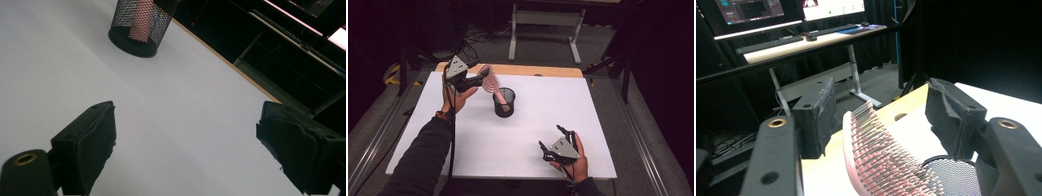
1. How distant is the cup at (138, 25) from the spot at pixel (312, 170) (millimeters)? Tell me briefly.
distance from the spot at pixel (312, 170) to the cup at (138, 25) is roughly 242 millimeters
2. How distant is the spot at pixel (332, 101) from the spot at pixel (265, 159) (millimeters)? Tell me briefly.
distance from the spot at pixel (265, 159) to the spot at pixel (332, 101) is roughly 1587 millimeters
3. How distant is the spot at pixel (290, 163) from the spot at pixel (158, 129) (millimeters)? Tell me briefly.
distance from the spot at pixel (158, 129) to the spot at pixel (290, 163) is roughly 130 millimeters
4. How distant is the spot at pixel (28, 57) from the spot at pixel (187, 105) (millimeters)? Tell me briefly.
distance from the spot at pixel (187, 105) to the spot at pixel (28, 57) is roughly 185 millimeters
